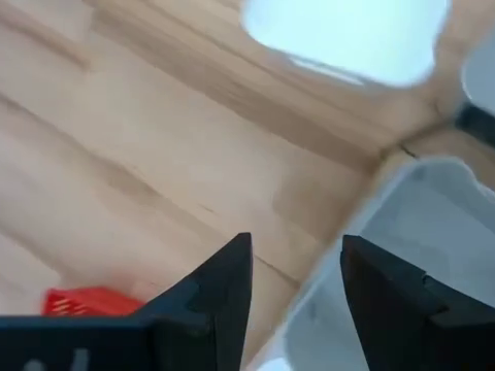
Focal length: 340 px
how to center the jaws on the red basket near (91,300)? left or right, up or down, how much
No need to be exact. Tell me briefly.

Just 18 cm to the left and 16 cm down.

how far ahead of the gripper tips is the red basket along its axis
No need to be exact. Tell me briefly.

17 cm along the approach axis.

